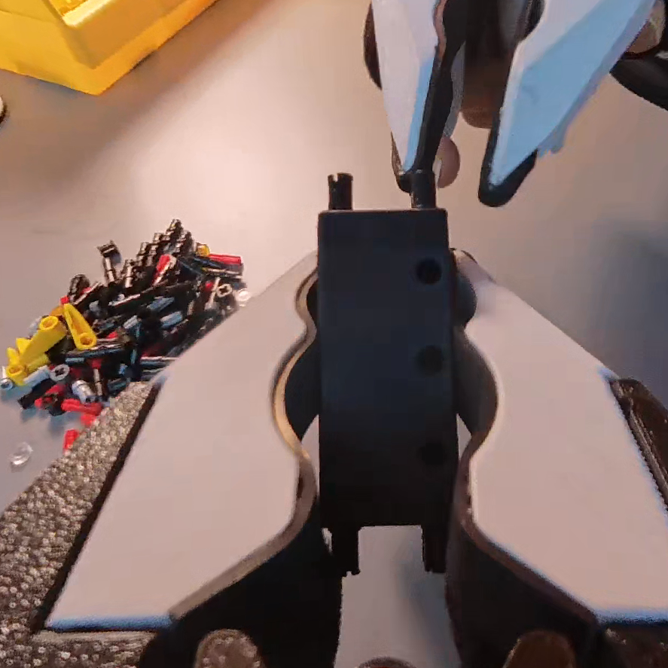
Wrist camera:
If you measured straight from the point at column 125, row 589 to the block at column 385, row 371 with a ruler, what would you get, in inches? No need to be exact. approx 2 in
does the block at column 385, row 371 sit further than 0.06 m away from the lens Yep
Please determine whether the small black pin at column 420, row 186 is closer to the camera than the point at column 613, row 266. Yep
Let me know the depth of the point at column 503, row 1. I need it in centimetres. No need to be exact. Roughly 18 cm from the viewpoint.
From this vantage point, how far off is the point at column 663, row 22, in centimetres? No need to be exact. I'd estimate 16 cm.
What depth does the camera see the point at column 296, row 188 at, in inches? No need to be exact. Its depth is about 13 in.
